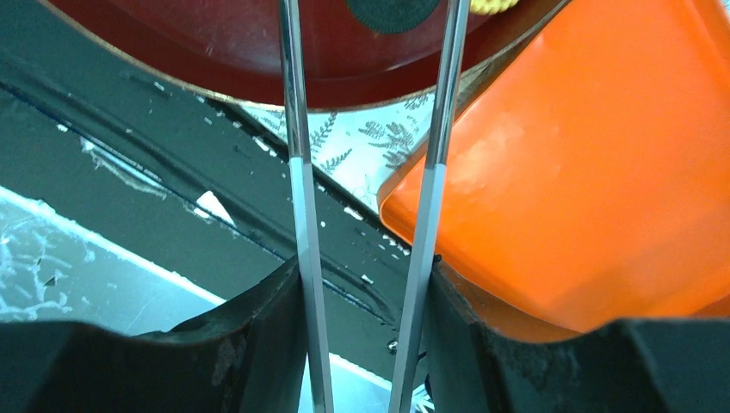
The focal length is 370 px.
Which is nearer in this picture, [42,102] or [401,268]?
[42,102]

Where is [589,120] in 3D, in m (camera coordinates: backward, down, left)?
(-0.225, -0.055, -0.135)

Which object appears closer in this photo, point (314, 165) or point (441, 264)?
point (441, 264)

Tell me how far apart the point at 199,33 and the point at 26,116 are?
4.14 inches

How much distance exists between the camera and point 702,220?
27.9 centimetres

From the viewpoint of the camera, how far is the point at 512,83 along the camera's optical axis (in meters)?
0.21

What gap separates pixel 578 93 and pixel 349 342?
0.25 metres

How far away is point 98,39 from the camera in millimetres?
157

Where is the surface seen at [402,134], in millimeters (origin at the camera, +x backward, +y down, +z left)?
(-221, -45, -20)

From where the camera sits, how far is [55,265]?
0.24m

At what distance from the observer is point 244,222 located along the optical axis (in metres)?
0.24

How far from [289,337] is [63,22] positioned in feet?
0.63

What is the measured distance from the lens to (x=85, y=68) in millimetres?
186

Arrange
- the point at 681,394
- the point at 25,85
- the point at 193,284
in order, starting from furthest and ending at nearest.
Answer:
1. the point at 193,284
2. the point at 25,85
3. the point at 681,394

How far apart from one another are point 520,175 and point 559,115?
4.3cm

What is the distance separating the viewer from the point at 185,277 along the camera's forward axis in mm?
259

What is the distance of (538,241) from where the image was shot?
0.897 feet

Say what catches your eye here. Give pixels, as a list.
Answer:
- black cookie [392, 10]
